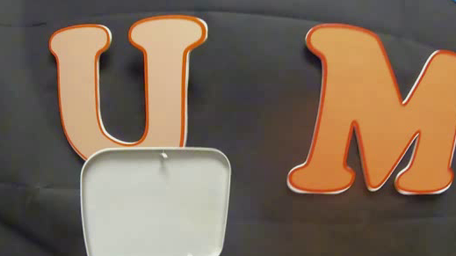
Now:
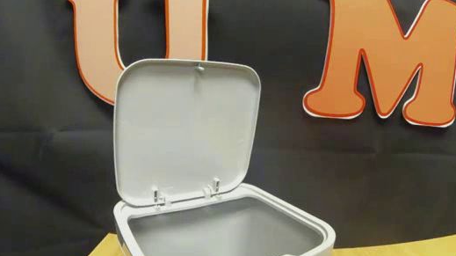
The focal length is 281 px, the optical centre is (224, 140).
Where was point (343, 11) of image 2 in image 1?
[336, 79]
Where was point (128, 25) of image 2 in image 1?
[109, 87]
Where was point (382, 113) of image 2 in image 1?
[373, 186]
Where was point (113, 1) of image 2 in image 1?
[94, 60]
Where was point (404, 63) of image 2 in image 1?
[400, 132]
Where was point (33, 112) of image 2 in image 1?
[20, 165]
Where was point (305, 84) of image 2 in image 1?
[291, 159]
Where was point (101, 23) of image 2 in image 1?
[83, 83]
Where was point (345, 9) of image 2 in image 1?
[339, 75]
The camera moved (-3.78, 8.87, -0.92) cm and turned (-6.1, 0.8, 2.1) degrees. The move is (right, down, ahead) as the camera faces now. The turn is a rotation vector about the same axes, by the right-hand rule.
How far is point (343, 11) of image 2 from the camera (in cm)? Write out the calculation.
Same point in image 1: (336, 79)
Lens distortion: too large to triangulate
Depth by eye ≈ 41.1 cm
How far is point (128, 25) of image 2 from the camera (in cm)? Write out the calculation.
Same point in image 1: (109, 87)
Lens distortion: too large to triangulate
Depth by eye ≈ 44.4 cm
